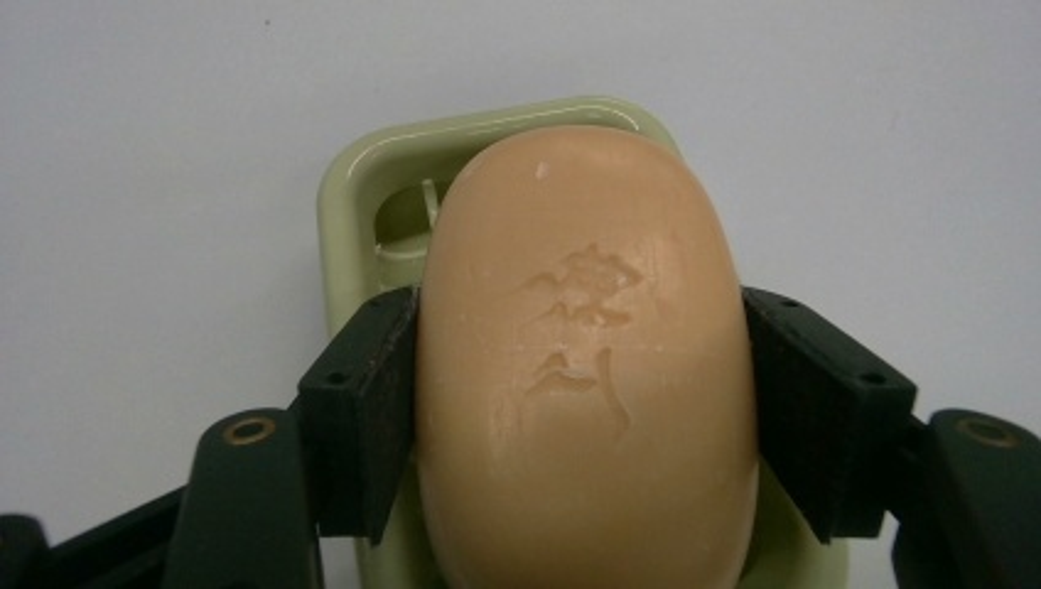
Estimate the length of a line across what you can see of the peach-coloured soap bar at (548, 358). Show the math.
True size ≈ 5.2 cm
Edge pixels: (418, 358), (750, 358)
Apparent size = 750 - 418 = 332 px
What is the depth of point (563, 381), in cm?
7.4
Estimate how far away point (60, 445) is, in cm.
12.5
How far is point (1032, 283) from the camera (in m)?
0.151
